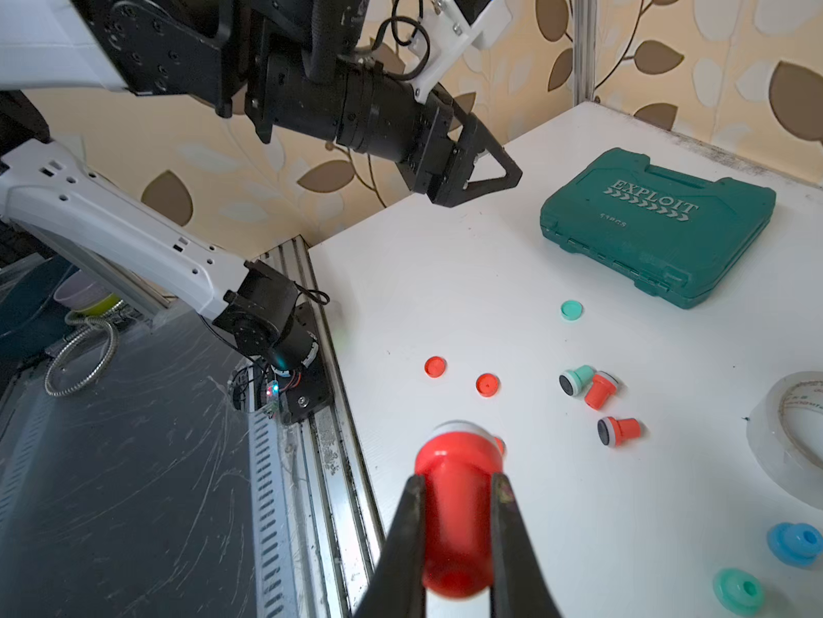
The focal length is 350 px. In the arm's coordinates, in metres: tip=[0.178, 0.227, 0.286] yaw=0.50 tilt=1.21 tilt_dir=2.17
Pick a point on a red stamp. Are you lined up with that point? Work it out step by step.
Red stamp: at (458, 455)
Spot straight below the gripper: (535, 594)
Offset right in the picture ~ 0.001 m
Offset up in the picture ~ 0.010 m
Picture right, in the arm's axes = (cos(yaw), sin(yaw)) = (cos(0.50), sin(0.50)) = (0.878, 0.479)
Picture up, in the arm's axes = (-sin(yaw), cos(yaw)) = (-0.479, 0.878)
Move = offset right * picture right + offset up * picture up = 0.001 * (0.878, 0.479) + 0.010 * (-0.479, 0.878) = (-0.004, 0.009) m
New position = tip + move = (0.178, 0.227) + (-0.004, 0.009) = (0.174, 0.236) m
Length of the move = sqrt((-0.004)**2 + 0.009**2) = 0.010 m
Lined up (within 0.02 m)? 0.010 < 0.02, so yes
